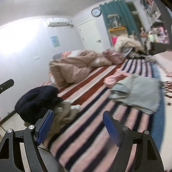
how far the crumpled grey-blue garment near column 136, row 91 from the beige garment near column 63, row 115 ~36.6 centimetres
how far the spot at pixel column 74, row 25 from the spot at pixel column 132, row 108 ~384.4 centimetres
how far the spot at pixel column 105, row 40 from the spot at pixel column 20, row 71 ~296.8 centimetres
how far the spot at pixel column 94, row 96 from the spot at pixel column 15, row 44 ~240.4 centimetres
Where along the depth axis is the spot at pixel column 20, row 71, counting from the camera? ~159.7 centimetres
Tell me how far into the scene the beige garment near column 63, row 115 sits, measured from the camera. ~33.8 centimetres
